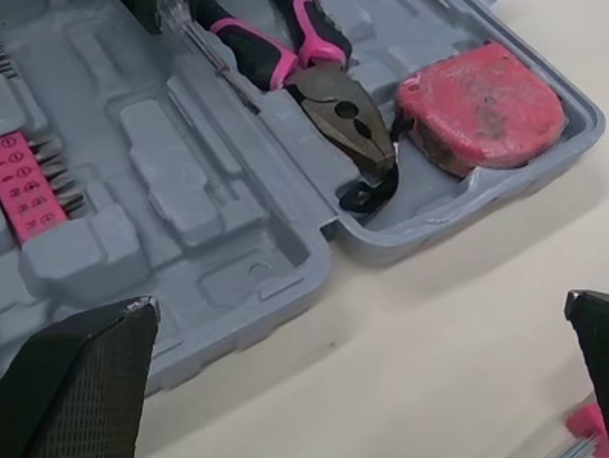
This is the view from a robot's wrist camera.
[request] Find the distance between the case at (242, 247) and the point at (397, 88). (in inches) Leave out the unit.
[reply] 3.8
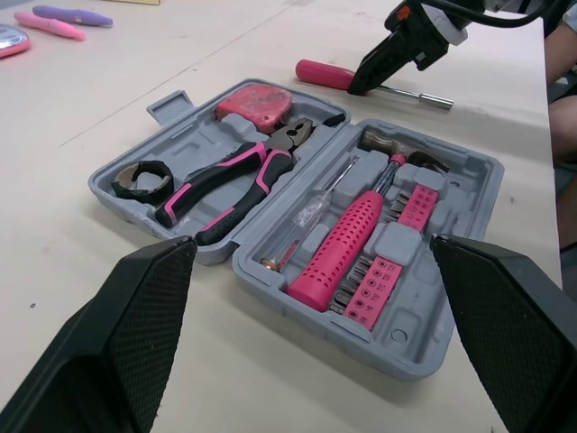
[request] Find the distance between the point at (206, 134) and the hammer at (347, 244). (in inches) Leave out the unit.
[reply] 6.1
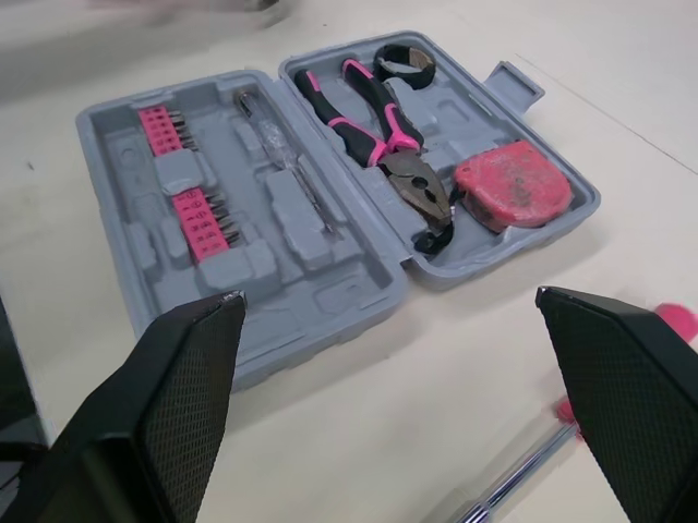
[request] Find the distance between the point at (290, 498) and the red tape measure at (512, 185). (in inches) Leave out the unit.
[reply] 7.5
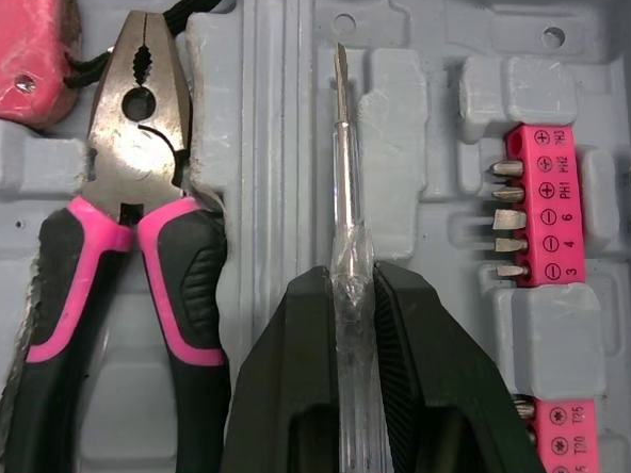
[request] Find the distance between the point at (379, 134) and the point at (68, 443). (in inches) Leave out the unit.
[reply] 4.5
